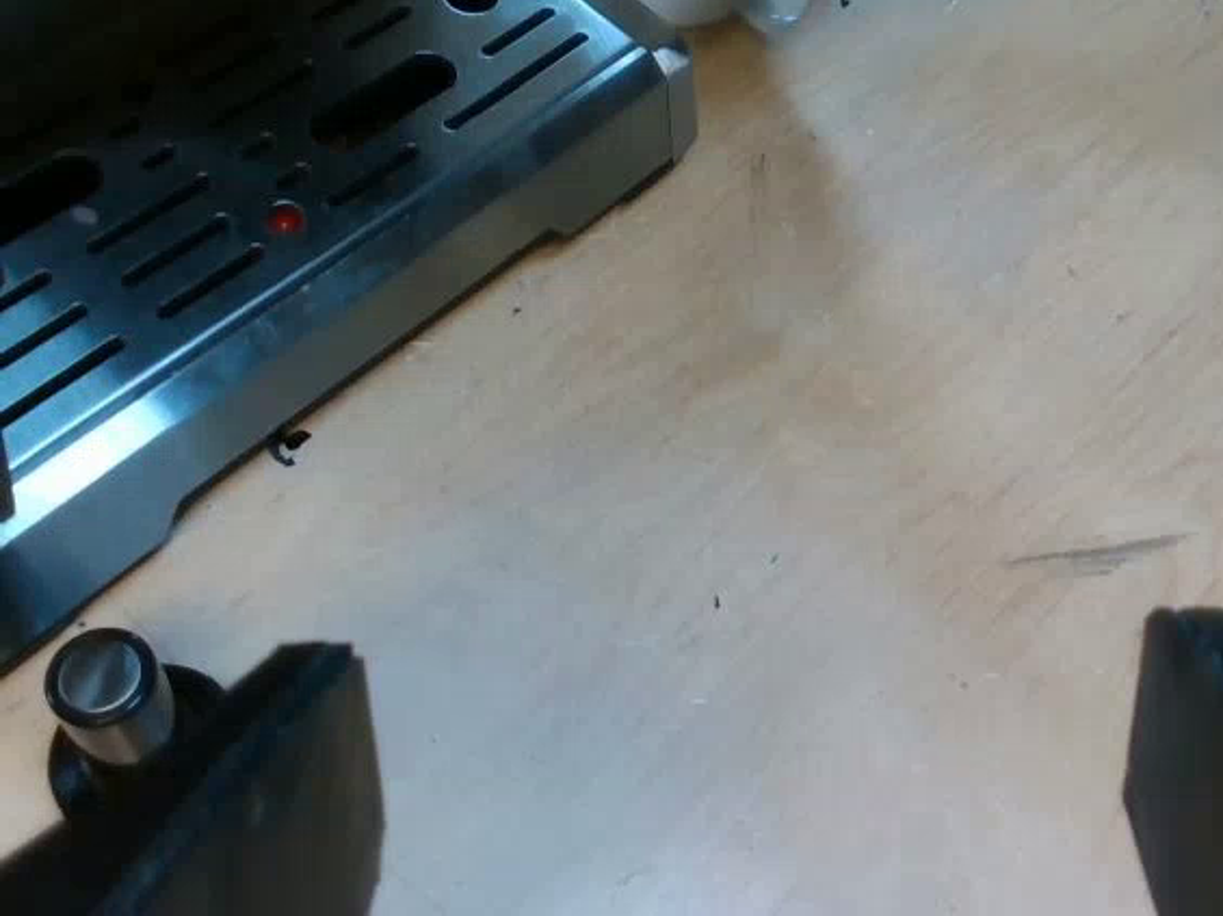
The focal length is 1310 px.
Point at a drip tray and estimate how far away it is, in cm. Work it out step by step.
Position in the image: (252, 191)
Edges: (95, 32), (352, 372)
Size in pixels = sqrt((352 - 95)^2 + (372 - 32)^2) = 426 px
Real size ≈ 13.4 cm
Depth = focal length * real size / size in pixels = 1310 * 13.4 / 426 = 41.2 cm
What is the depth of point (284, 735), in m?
0.097
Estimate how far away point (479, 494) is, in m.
0.423
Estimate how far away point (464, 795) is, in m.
0.374
